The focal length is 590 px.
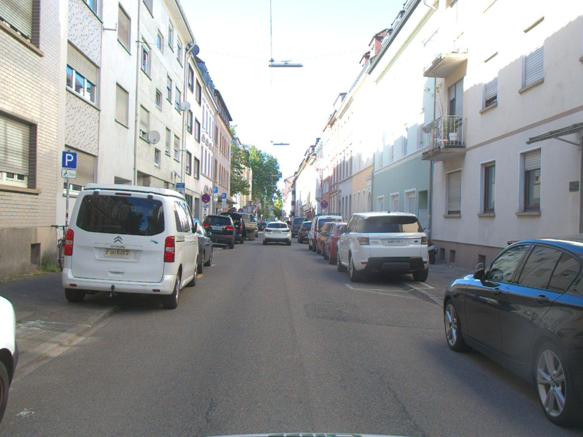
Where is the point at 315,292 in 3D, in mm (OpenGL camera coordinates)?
(498, -1479, -12331)

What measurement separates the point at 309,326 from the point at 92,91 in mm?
14128

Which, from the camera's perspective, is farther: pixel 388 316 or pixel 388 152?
pixel 388 152

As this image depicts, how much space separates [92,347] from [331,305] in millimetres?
4671

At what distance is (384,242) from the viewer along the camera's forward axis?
14.4 metres

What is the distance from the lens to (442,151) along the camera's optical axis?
64.2ft

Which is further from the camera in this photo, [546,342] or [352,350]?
[352,350]

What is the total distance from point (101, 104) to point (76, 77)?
2.19 meters

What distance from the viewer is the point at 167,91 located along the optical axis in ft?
104

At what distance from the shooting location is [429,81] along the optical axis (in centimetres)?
2369

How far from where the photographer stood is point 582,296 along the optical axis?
4.55 meters

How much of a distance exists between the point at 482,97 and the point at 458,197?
3777mm

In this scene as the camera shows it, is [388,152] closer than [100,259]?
No

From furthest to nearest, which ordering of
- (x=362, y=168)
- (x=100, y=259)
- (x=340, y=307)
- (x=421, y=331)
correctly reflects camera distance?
(x=362, y=168) → (x=340, y=307) → (x=100, y=259) → (x=421, y=331)

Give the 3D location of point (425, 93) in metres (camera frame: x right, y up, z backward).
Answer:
(5.51, 4.91, -24.28)

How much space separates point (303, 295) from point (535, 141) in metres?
6.82

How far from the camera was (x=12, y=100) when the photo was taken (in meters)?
12.3

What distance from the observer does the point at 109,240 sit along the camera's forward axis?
9.43m

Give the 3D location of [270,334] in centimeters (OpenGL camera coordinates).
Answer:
(-27, -147, -779)

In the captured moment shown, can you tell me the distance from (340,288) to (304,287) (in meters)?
0.81

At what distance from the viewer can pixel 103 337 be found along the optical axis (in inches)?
303

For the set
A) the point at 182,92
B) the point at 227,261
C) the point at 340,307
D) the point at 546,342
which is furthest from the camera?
the point at 182,92

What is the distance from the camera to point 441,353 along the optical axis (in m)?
7.00
